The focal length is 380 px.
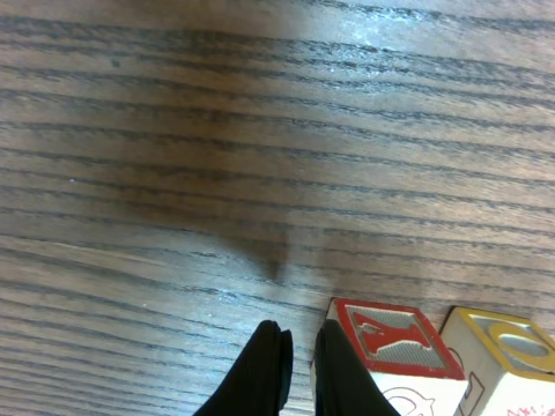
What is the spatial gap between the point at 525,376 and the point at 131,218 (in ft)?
0.358

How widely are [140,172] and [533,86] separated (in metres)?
0.104

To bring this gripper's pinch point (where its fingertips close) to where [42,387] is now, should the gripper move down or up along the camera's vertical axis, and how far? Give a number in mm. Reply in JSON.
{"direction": "down", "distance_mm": 23}

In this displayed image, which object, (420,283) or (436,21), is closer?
(436,21)

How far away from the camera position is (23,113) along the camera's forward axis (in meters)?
0.092

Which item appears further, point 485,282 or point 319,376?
point 485,282

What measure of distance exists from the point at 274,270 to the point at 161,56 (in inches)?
2.50

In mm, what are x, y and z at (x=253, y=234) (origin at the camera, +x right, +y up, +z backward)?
(-7, -7, -105)

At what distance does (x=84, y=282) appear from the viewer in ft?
0.354

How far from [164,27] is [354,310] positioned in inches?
3.54

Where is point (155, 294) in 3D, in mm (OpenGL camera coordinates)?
(-35, -25, -110)

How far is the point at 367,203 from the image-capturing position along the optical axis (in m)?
0.104

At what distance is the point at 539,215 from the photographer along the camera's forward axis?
108 mm

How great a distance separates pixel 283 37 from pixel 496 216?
0.078 metres

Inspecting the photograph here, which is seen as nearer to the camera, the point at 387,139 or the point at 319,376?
the point at 319,376

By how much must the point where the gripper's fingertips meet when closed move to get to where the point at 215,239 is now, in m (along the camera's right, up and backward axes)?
(-0.019, 0.025, -0.010)

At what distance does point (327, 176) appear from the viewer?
100mm

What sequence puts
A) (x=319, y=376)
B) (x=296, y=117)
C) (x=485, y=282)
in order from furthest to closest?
1. (x=485, y=282)
2. (x=296, y=117)
3. (x=319, y=376)

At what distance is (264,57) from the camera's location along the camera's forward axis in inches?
3.53

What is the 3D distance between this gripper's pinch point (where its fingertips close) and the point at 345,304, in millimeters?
25

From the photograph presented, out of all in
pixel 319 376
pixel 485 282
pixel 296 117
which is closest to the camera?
pixel 319 376

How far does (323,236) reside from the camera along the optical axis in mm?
106

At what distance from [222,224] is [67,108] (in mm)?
47

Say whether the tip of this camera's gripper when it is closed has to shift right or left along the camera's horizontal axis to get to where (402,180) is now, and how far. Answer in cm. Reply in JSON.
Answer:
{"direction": "right", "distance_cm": 3.2}

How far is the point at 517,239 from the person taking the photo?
110 millimetres

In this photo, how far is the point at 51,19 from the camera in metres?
0.085

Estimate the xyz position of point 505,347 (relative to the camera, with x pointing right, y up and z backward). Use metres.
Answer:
(0.063, -0.039, -0.101)
